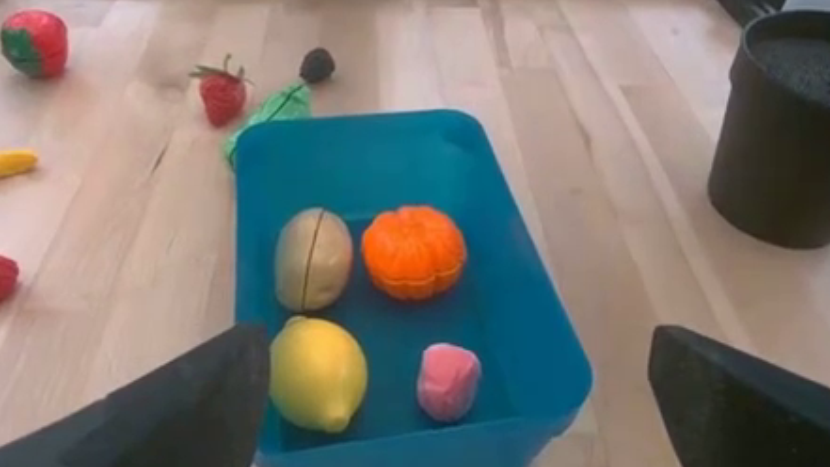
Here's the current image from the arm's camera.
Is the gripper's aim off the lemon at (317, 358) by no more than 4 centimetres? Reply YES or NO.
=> NO.
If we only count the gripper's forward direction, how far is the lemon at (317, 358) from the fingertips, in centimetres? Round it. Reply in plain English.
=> The forward distance from the fingertips along the gripper's pointing direction to the lemon at (317, 358) is 12 centimetres.
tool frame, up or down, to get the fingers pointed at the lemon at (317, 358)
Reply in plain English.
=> In the end effector's frame, the vertical direction toward the lemon at (317, 358) is down.
